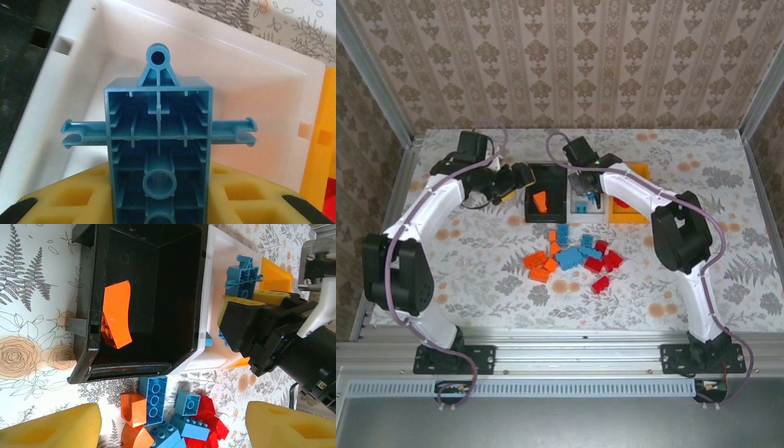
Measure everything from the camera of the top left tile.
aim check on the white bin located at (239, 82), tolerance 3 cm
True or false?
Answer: false
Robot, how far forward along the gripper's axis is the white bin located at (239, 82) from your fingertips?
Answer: 5.7 cm
